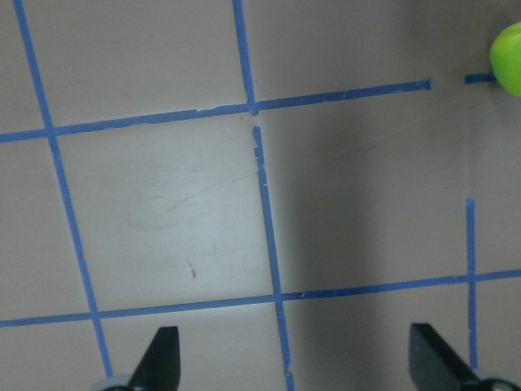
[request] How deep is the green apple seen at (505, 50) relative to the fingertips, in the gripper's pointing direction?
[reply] 229 mm
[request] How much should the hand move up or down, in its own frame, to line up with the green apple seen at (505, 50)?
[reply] up by 175 mm
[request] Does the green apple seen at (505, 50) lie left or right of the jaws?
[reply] right
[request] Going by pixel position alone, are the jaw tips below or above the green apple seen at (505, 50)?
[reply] below
